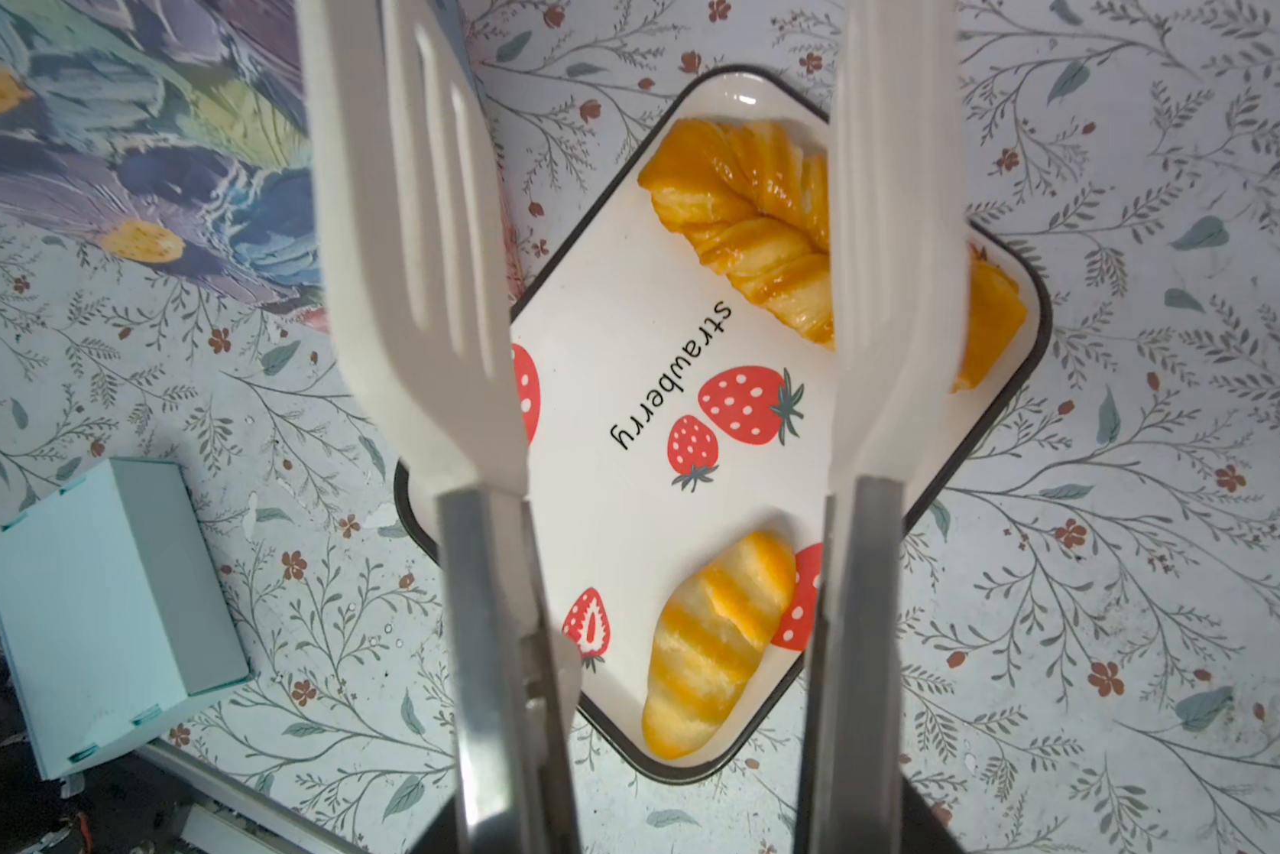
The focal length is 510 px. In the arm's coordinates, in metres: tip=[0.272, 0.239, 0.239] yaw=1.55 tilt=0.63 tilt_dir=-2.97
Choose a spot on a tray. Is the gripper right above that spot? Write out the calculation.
Tray: pixel (633, 380)
Going straight down, the gripper lands at: (731, 600)
Offset right in the picture ≈ -0.063 m
Offset up in the picture ≈ 0.125 m
Picture right, in the arm's axes = (cos(yaw), sin(yaw)) = (cos(1.55), sin(1.55)) = (0.021, 1.000)
Picture up, in the arm's axes = (-sin(yaw), cos(yaw)) = (-1.000, 0.021)
Move = offset right * picture right + offset up * picture up = -0.063 * (0.021, 1.000) + 0.125 * (-1.000, 0.021) = (-0.126, -0.060) m
Target = tip + move = (0.272, 0.239) + (-0.126, -0.060) = (0.146, 0.179) m
Length of the move = sqrt((-0.126)^2 + (-0.060)^2) = 0.140 m
Lined up (within 0.02 m)? 0.140 >= 0.02, so no
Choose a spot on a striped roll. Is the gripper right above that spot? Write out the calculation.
Striped roll: pixel (713, 636)
Going straight down, the gripper lands at: (731, 600)
Offset right in the picture ≈ -0.011 m
Offset up in the picture ≈ -0.016 m
Picture right, in the arm's axes = (cos(yaw), sin(yaw)) = (cos(1.55), sin(1.55)) = (0.021, 1.000)
Picture up, in the arm's axes = (-sin(yaw), cos(yaw)) = (-1.000, 0.021)
Move = offset right * picture right + offset up * picture up = -0.011 * (0.021, 1.000) + (-0.016) * (-1.000, 0.021) = (0.016, -0.011) m
Target = tip + move = (0.272, 0.239) + (0.016, -0.011) = (0.288, 0.228) m
Length of the move = sqrt(0.016^2 + (-0.011)^2) = 0.019 m
Lined up (within 0.02 m)? 0.019 < 0.02, so yes
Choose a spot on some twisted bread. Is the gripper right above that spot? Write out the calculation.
Twisted bread: pixel (751, 215)
Going straight down, the gripper lands at: (731, 600)
Offset right in the picture ≈ 0.016 m
Offset up in the picture ≈ 0.204 m
Picture right, in the arm's axes = (cos(yaw), sin(yaw)) = (cos(1.55), sin(1.55)) = (0.021, 1.000)
Picture up, in the arm's axes = (-sin(yaw), cos(yaw)) = (-1.000, 0.021)
Move = offset right * picture right + offset up * picture up = 0.016 * (0.021, 1.000) + 0.204 * (-1.000, 0.021) = (-0.204, 0.020) m
Target = tip + move = (0.272, 0.239) + (-0.204, 0.020) = (0.068, 0.259) m
Length of the move = sqrt((-0.204)^2 + 0.020^2) = 0.205 m
Lined up (within 0.02 m)? 0.205 >= 0.02, so no
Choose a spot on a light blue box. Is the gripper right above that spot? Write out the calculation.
Light blue box: pixel (109, 605)
Going straight down, the gripper lands at: (731, 600)
Offset right in the picture ≈ -0.376 m
Offset up in the picture ≈ -0.004 m
Picture right, in the arm's axes = (cos(yaw), sin(yaw)) = (cos(1.55), sin(1.55)) = (0.021, 1.000)
Picture up, in the arm's axes = (-sin(yaw), cos(yaw)) = (-1.000, 0.021)
Move = offset right * picture right + offset up * picture up = -0.376 * (0.021, 1.000) + (-0.004) * (-1.000, 0.021) = (-0.004, -0.376) m
Target = tip + move = (0.272, 0.239) + (-0.004, -0.376) = (0.268, -0.137) m
Length of the move = sqrt((-0.004)^2 + (-0.376)^2) = 0.376 m
Lined up (within 0.02 m)? 0.376 >= 0.02, so no
